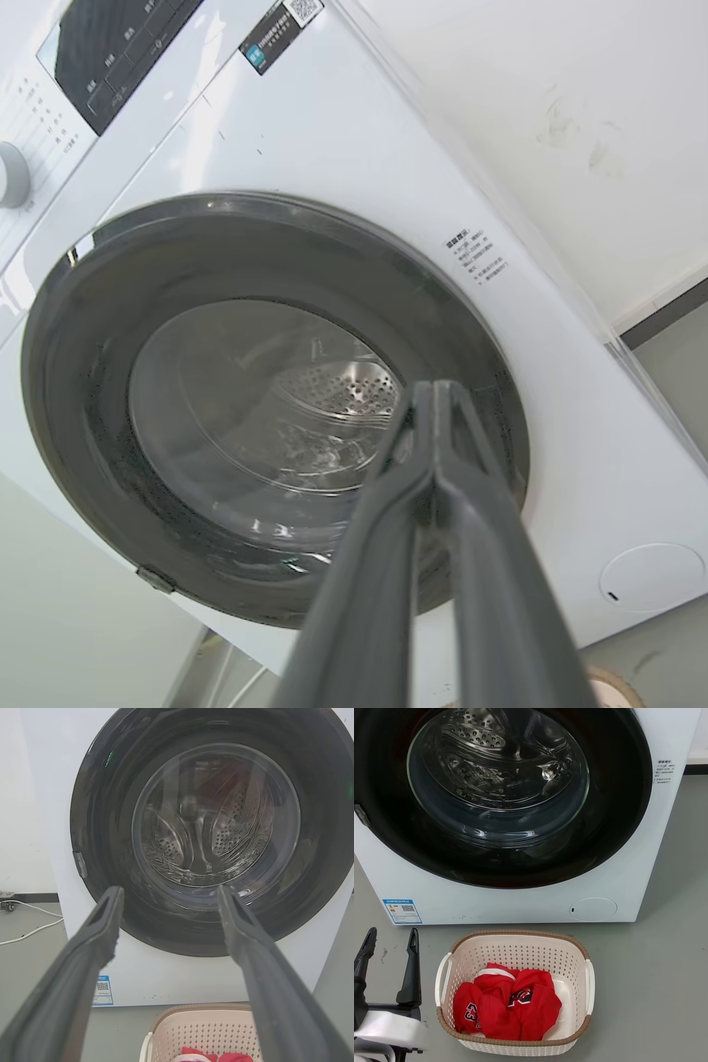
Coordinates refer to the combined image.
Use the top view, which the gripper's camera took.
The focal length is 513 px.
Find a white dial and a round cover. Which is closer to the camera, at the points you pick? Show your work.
White dial: pixel (2, 174), depth ~ 41.3 cm
Round cover: pixel (652, 579), depth ~ 57.0 cm
Compare the depths: 41.3 < 57.0
Closer: white dial
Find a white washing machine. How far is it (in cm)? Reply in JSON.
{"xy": [594, 416], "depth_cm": 48.0}
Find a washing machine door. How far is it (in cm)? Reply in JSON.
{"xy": [85, 436], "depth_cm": 51.2}
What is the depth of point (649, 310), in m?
1.05
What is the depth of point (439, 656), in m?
0.60
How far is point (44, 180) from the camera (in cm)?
42.8
